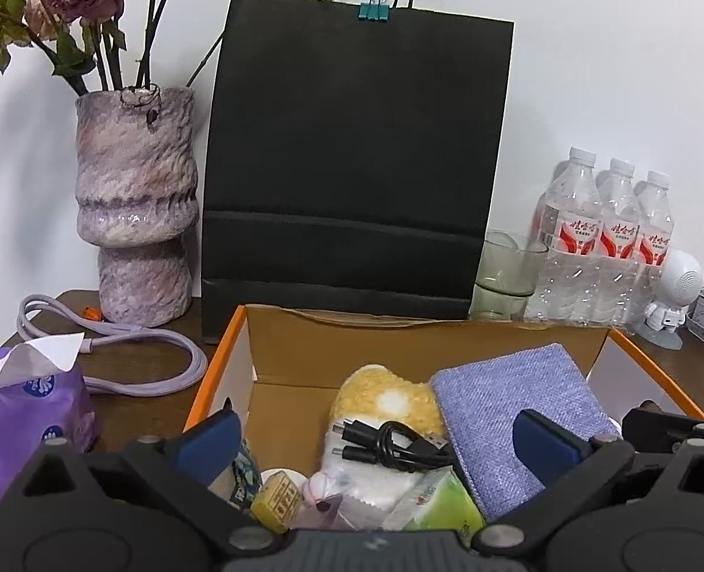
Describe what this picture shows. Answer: A robot gripper is in front of an open cardboard box of assorted items on a brown table, with a vase of flowers, a large black paper bag and water bottles behind it.
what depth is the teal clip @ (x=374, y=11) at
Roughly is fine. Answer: approx. 13 inches
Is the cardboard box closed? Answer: No, the box is open.
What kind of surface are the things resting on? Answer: A brown tabletop against a white wall
